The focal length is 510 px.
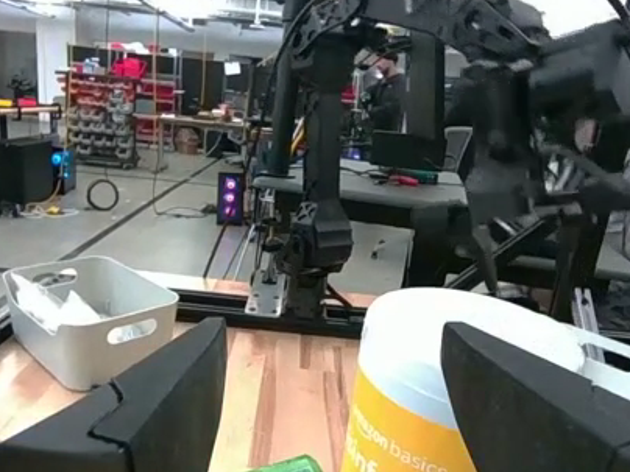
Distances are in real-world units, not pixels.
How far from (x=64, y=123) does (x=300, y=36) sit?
460.7 cm

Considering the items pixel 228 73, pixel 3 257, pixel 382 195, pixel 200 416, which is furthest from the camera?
pixel 228 73

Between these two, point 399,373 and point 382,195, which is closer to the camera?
point 399,373

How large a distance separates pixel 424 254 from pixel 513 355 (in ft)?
3.23

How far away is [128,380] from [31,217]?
4.39 meters

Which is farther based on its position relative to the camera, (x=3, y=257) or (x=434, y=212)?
(x=3, y=257)

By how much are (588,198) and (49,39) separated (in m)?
5.18

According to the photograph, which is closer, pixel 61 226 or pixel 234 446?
pixel 234 446

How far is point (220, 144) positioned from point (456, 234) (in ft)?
16.59

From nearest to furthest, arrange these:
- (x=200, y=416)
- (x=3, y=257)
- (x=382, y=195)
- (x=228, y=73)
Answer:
(x=200, y=416)
(x=382, y=195)
(x=3, y=257)
(x=228, y=73)

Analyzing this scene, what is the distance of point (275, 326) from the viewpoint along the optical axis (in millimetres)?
702

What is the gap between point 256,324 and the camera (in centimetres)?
69.9

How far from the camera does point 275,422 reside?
0.50m

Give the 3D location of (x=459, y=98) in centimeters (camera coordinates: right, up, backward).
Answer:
(13.7, 13.1, -49.4)

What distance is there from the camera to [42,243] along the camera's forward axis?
331.8 cm

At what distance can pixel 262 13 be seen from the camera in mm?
4761

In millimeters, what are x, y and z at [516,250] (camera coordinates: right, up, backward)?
(270, -20, -690)

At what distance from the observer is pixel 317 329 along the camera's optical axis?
27.76 inches

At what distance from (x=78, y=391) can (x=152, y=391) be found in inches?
20.01

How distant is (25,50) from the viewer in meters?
4.48

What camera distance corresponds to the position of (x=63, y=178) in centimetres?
442.1

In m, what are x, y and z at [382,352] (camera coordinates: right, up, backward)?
(0.031, -0.055, -0.235)

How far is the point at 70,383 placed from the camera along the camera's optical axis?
504 millimetres
